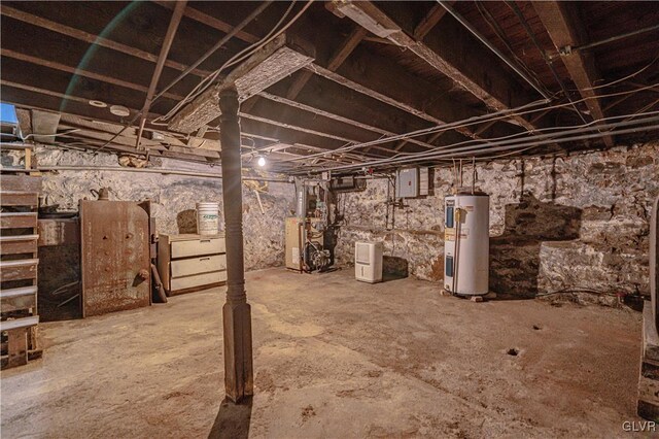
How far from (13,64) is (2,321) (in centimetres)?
211

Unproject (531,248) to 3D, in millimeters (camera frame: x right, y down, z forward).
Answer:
(3007, 436, 4297)

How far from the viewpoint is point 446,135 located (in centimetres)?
396

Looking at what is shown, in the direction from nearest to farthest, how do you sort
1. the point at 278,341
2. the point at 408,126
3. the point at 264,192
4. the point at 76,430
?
the point at 76,430 → the point at 278,341 → the point at 408,126 → the point at 264,192

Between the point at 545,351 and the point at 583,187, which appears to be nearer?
the point at 545,351

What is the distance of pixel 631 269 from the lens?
3.59 metres

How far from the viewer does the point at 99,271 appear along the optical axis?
3561 millimetres

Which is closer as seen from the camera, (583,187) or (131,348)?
(131,348)

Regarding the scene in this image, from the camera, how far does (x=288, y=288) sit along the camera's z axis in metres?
4.84

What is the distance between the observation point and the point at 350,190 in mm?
6656

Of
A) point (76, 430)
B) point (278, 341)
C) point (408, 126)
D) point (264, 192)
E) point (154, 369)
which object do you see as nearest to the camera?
point (76, 430)

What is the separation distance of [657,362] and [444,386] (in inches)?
50.5

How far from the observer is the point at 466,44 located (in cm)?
189

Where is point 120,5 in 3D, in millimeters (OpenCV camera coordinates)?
(-1106, -1133, 1533)

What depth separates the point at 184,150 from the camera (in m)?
4.46

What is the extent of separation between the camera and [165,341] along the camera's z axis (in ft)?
9.41

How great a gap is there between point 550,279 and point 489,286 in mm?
809

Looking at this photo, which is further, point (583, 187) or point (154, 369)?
point (583, 187)

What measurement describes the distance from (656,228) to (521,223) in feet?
8.35

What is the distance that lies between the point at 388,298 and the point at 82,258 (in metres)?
3.96

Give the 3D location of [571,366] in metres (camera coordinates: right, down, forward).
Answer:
(2.01, 1.21, 2.39)

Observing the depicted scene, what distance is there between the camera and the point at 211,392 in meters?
2.09

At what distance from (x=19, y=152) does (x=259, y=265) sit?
13.3 feet
